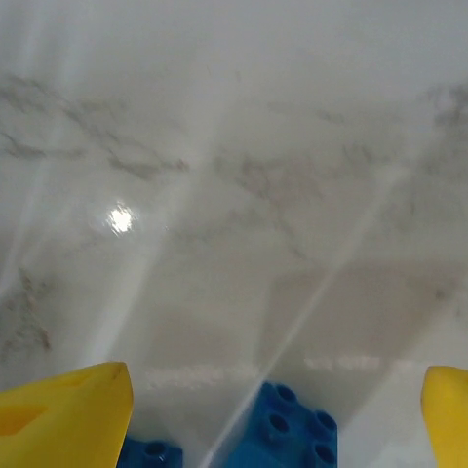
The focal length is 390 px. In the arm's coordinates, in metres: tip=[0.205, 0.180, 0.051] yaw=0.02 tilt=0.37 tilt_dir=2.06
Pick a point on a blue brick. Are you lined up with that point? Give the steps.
Blue brick: pixel (290, 429)
Spot straight below the gripper: (298, 329)
Error right in the picture ≈ 0.001 m
Error up in the picture ≈ -0.024 m
Picture right, in the arm's axes = (cos(yaw), sin(yaw)) = (cos(0.02), sin(0.02)) = (1.000, 0.020)
Picture up, in the arm's axes = (-sin(yaw), cos(yaw)) = (-0.020, 1.000)
Move = error right × picture right + error up × picture up = 0.001 × (1.000, 0.020) + (-0.024) × (-0.020, 1.000) = (0.001, -0.024) m
New position = tip + move = (0.205, 0.180) + (0.001, -0.024) = (0.206, 0.156) m
Length of the move = √(0.001² + (-0.024)²) = 0.024 m
Lined up (within 0.02 m)? 0.024 ≥ 0.02, so no
